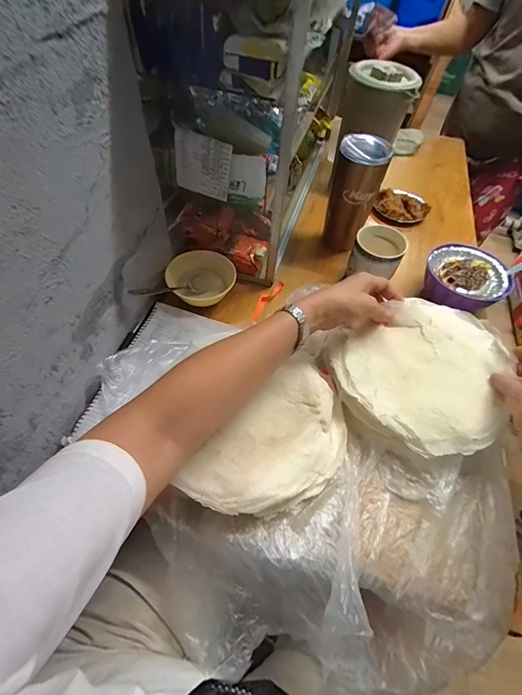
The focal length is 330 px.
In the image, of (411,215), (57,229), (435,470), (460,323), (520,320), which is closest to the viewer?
(57,229)

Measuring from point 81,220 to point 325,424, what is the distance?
0.375 meters

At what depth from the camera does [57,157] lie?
0.988 ft

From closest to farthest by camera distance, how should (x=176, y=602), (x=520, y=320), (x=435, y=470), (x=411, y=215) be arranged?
(x=176, y=602), (x=435, y=470), (x=411, y=215), (x=520, y=320)

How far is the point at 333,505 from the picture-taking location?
398 mm

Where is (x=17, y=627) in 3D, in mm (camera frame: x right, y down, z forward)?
(-121, 139, 163)

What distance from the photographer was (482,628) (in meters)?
0.329

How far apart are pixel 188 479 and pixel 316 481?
15.4 cm

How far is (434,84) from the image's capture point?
179.2 cm

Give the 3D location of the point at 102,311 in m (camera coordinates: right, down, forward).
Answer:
(-0.208, -0.048, 0.432)

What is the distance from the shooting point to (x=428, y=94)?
1.830 meters

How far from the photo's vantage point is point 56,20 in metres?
0.267

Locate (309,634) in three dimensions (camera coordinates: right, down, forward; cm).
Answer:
(5.2, 30.5, 34.9)

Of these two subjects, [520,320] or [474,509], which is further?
[520,320]

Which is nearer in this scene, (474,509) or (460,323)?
(474,509)

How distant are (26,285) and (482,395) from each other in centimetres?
53.5

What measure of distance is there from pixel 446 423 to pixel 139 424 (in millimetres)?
360

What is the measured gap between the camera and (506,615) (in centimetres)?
32.9

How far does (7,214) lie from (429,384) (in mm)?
491

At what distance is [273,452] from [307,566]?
0.123 meters

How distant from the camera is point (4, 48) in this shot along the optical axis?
23.5cm

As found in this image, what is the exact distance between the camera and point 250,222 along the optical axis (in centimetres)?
65.8
